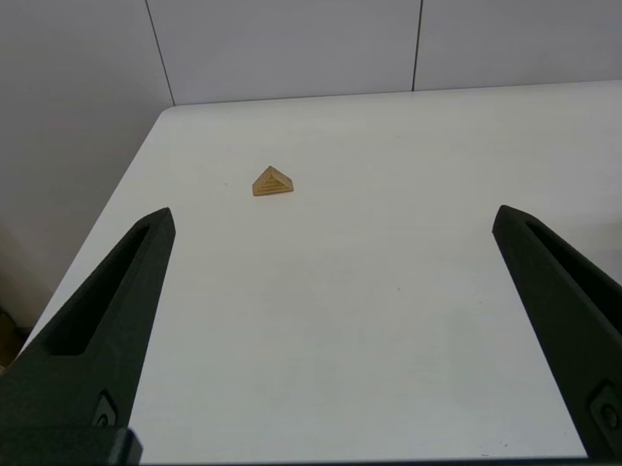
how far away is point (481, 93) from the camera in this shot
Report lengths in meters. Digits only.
0.687
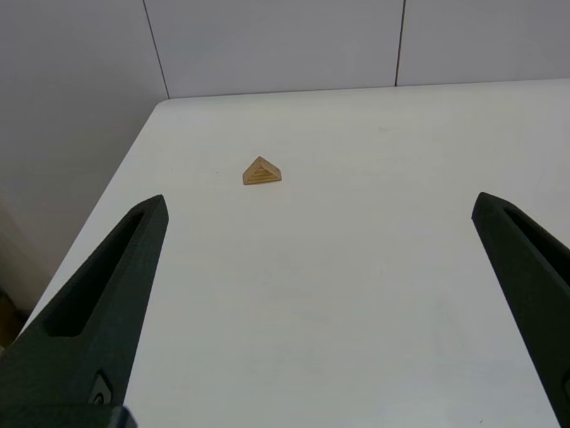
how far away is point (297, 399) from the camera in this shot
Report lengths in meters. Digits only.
0.293
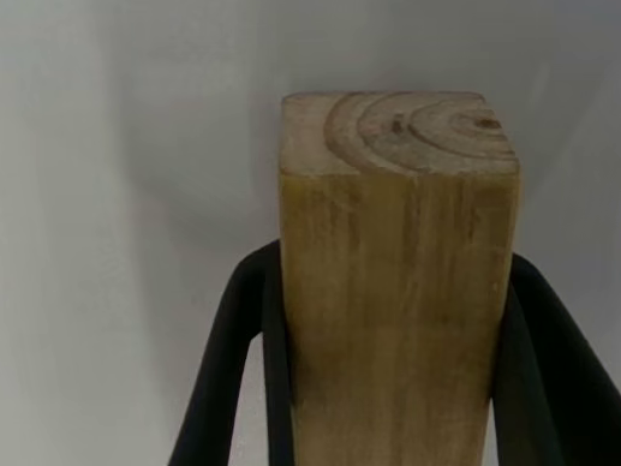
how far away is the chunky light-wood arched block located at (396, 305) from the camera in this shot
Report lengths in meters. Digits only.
0.100
